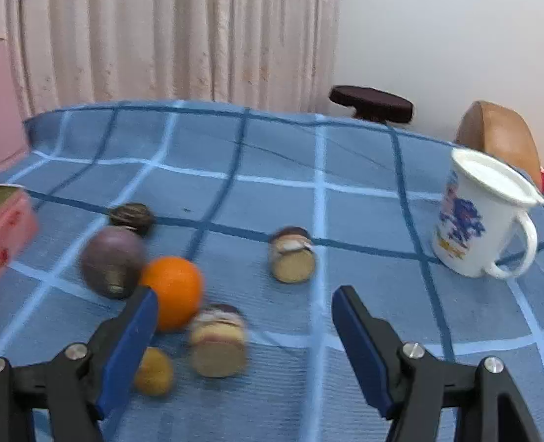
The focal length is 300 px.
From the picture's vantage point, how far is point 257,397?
149 millimetres

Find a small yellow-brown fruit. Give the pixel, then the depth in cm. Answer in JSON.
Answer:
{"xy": [153, 371], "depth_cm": 13.6}

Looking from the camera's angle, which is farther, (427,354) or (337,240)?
(337,240)

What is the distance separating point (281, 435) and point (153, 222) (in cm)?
20.0

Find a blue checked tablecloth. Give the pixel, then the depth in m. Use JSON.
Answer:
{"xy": [301, 182], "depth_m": 0.351}

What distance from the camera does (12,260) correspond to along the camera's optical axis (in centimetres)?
20.2

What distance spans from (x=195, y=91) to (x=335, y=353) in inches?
57.10

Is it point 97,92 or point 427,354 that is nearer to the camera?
point 427,354

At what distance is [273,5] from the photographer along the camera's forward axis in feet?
5.13

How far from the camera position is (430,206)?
0.33 metres

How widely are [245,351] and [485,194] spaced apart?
21.6 centimetres

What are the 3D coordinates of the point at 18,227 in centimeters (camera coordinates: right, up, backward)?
(-23.7, -0.8, -21.1)

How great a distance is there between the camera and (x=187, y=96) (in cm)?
137.7

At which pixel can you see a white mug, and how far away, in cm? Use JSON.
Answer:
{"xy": [478, 226], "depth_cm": 21.6}

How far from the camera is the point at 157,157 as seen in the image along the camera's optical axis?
1.219 ft

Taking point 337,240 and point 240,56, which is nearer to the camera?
point 337,240

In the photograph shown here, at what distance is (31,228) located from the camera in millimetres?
230

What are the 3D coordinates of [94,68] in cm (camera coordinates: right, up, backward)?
(-69.4, 61.1, -93.2)

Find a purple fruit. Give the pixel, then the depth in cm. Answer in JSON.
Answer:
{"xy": [111, 261], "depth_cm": 17.2}

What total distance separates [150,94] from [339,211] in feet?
3.98

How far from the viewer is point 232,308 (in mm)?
168

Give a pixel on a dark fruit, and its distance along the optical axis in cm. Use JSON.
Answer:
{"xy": [131, 219], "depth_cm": 23.7}
